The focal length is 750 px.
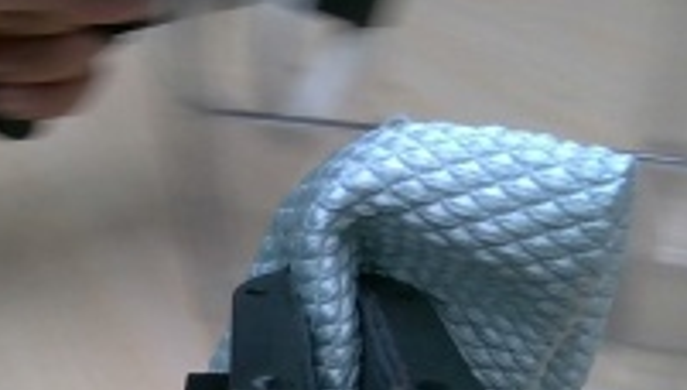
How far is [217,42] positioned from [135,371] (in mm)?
266

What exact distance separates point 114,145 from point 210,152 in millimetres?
49

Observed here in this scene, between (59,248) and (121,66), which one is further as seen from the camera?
(121,66)

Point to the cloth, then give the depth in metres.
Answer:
(483,248), 0.092 metres

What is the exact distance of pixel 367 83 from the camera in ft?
1.320

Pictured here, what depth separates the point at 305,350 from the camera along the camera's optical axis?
80 mm

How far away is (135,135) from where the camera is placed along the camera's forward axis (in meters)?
0.362

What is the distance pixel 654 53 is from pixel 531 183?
0.367 meters

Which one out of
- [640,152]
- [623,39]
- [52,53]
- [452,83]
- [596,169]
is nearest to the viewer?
[596,169]

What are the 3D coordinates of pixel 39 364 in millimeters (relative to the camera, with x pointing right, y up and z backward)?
(-100, -55, -231)

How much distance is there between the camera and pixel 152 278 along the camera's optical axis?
0.880ft

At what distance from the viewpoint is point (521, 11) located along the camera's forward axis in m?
0.479

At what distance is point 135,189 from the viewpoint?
0.320m

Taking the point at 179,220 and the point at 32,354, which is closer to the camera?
the point at 32,354

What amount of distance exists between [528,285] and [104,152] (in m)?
0.290

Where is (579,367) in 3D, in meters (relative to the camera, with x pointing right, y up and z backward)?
(0.031, -0.024, -0.103)

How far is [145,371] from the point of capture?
0.228m

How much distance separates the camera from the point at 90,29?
0.727 feet
